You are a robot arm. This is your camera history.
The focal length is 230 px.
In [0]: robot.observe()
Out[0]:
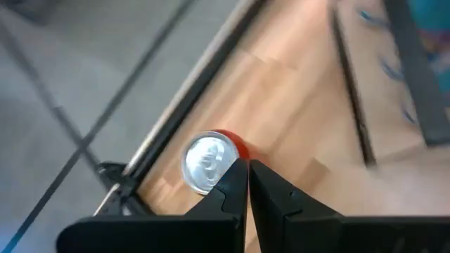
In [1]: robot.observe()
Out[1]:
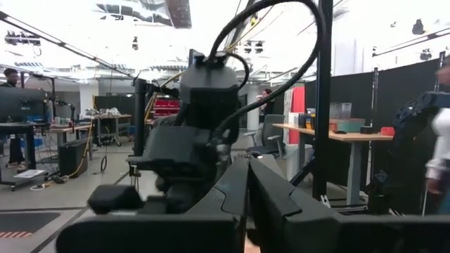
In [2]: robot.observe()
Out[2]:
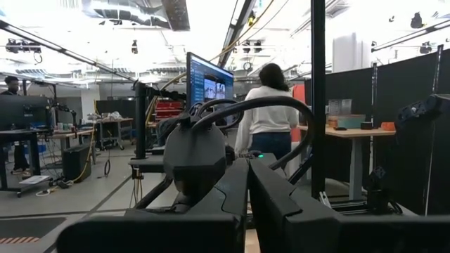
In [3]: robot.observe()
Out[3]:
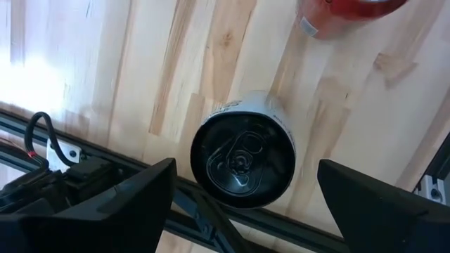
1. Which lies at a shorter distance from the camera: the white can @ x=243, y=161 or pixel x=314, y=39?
the white can @ x=243, y=161
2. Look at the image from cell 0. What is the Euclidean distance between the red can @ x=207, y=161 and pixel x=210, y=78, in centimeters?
18.8 cm
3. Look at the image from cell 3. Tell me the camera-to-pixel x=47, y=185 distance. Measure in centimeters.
21.0 cm
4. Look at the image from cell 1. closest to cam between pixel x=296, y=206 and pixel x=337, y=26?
pixel x=296, y=206
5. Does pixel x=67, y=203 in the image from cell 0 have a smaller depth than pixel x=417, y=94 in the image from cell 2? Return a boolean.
true
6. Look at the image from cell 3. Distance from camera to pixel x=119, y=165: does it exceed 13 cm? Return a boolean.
true
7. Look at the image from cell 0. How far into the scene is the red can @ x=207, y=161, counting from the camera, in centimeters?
19.6 cm
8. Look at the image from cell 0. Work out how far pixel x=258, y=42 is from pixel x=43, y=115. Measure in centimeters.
227.5 cm
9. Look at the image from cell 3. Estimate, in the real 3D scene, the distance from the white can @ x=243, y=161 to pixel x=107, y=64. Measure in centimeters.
25.2 cm
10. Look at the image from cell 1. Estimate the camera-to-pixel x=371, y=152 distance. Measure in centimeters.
246.2 cm
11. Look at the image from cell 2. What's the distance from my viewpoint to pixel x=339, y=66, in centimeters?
376.0 cm
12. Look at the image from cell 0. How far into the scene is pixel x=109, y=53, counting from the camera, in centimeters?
177.1 cm
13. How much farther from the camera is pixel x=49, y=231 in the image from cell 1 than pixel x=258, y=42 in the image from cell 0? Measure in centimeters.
186.8 cm
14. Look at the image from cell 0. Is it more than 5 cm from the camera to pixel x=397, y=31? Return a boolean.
true
